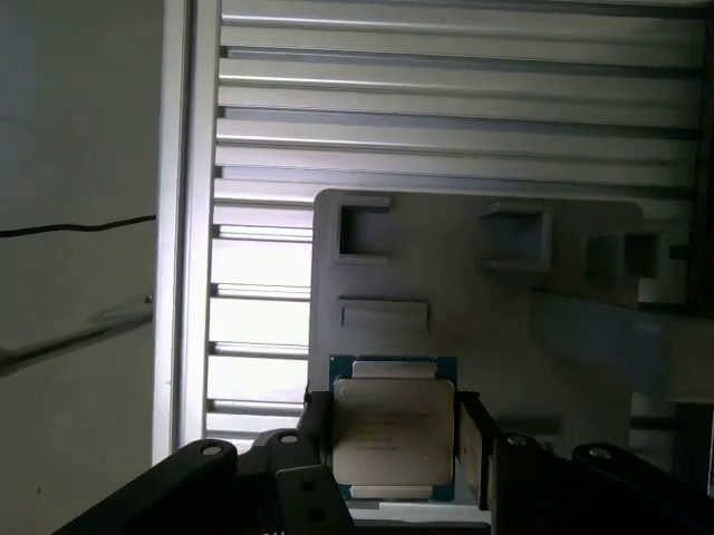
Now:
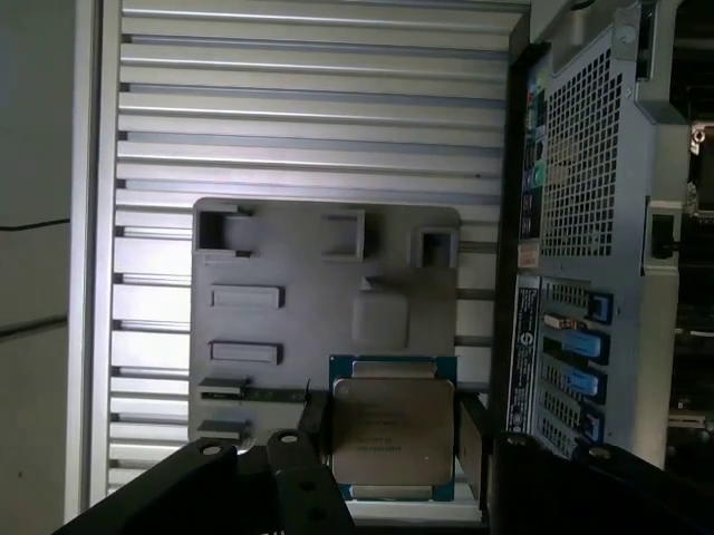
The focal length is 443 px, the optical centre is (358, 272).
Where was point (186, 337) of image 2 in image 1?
[303, 363]
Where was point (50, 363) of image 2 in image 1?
[71, 373]
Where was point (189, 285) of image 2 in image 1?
[307, 299]
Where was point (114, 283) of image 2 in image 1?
[210, 296]
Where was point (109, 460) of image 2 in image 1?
hidden
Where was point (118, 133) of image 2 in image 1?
[217, 111]
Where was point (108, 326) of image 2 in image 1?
[203, 347]
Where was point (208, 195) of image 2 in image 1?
[329, 187]
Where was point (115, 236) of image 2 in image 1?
[212, 238]
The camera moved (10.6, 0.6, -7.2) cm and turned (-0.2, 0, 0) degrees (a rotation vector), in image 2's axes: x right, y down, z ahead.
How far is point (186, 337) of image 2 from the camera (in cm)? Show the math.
Match in image 1: (303, 363)
Lens distortion: small
Corrected for the turn = (303, 363) rotated by (0.2, 0, 0) degrees = (303, 361)
Shift in x = 303 - 186 = 117 px
Pixels from centre = 303 - 358 = -55 px
Depth = (focal length * move right - pixels from centre * move ahead) / shift = (443 * 10.6 - (-55) * (-7.2)) / 117 = (4695.8 - 396) / 117 = 4299.8 / 117 = 36.8 cm
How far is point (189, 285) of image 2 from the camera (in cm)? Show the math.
Match in image 1: (307, 299)
Lens distortion: small
Corrected for the turn = (307, 299) rotated by (0.2, 0, 0) degrees = (307, 297)
Shift in x = 307 - 189 = 118 px
Pixels from centre = 307 - 358 = -51 px
Depth = (focal length * move right - pixels from centre * move ahead) / shift = (443 * 10.6 - (-51) * (-7.2)) / 118 = (4695.8 - 367.2) / 118 = 4328.6 / 118 = 36.7 cm
